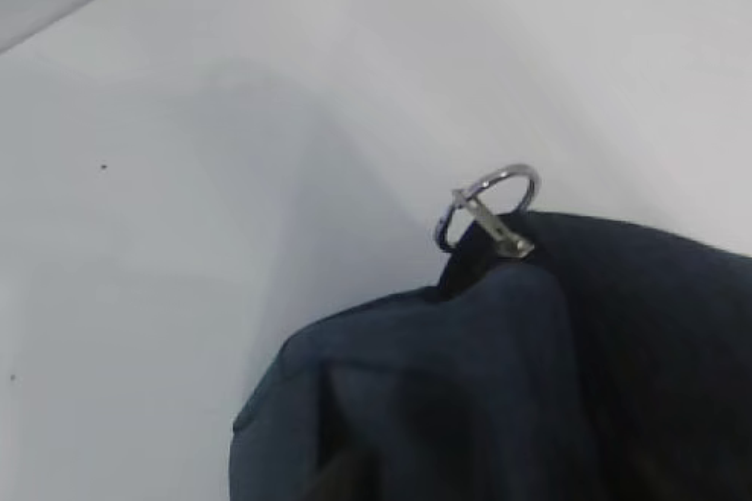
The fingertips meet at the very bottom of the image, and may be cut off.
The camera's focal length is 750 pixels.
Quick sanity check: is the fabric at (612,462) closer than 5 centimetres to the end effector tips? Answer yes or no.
yes
